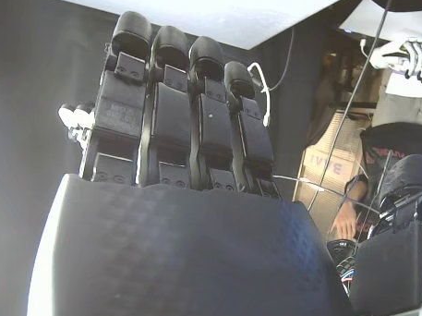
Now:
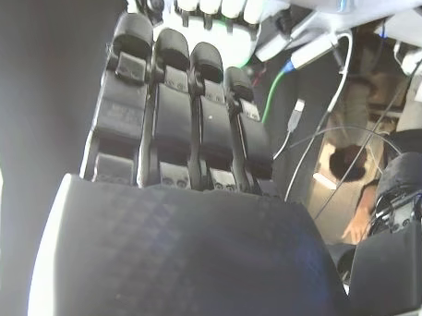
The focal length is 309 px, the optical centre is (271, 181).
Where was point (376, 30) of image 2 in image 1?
[341, 26]
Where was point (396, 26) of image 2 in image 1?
[359, 20]
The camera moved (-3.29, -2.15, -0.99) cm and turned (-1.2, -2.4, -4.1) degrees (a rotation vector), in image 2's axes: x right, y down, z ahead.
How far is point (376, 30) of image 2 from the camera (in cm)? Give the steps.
In image 1: (341, 26)
Lens distortion: small
With the camera's turn undone = (341, 26) rotated by (1.2, 2.4, 4.1) degrees = (367, 22)
Parallax in x = 367 - 376 = -9 px, too small to triangulate
Depth by eye ≈ 96.4 cm
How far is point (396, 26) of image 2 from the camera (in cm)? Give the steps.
In image 1: (359, 20)
Lens distortion: small
With the camera's turn undone = (359, 20) rotated by (1.2, 2.4, 4.1) degrees = (386, 17)
Parallax in x = 386 - 396 = -10 px
Pixels from centre = 386 - 271 = 115 px
Depth = (focal length * move right - pixels from centre * move ahead) / parallax = (309 * (-3.29) - 115 * (-0.99)) / (-10) = (-1016.61 - (-113.85)) / (-10) = -902.76 / (-10) = 90.3 cm
